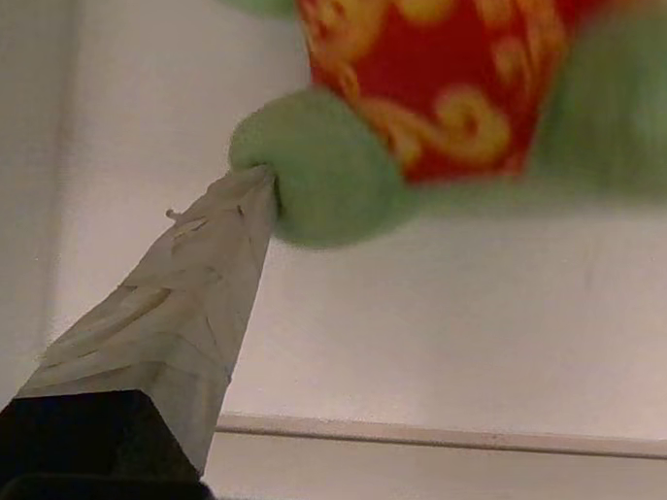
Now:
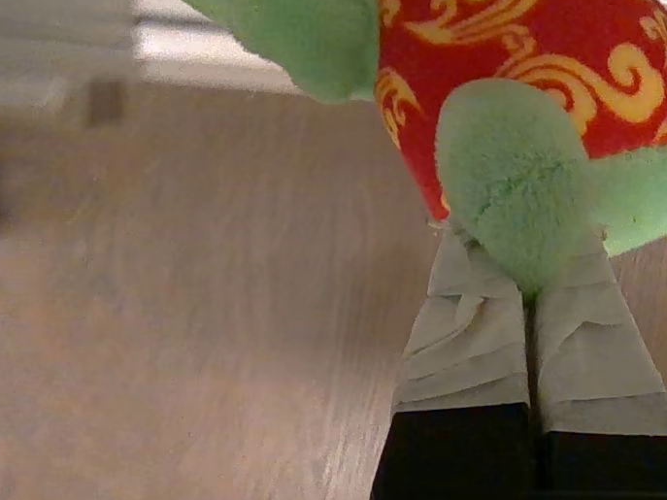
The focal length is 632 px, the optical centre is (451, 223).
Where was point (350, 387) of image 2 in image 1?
out of view
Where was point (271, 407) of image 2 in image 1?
out of view
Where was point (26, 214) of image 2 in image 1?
out of view
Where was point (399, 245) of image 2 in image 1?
out of view
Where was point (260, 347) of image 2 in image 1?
out of view
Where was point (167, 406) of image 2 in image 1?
out of view
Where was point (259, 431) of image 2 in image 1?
out of view
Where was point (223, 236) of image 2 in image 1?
out of view
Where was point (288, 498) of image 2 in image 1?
out of view
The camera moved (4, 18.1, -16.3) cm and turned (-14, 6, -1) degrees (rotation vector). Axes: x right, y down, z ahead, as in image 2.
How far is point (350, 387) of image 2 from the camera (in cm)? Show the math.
Same point in image 1: out of view, so can't triangulate
Depth ≈ 48.9 cm
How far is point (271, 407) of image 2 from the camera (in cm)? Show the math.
Same point in image 1: out of view, so can't triangulate
Depth ≈ 48.8 cm
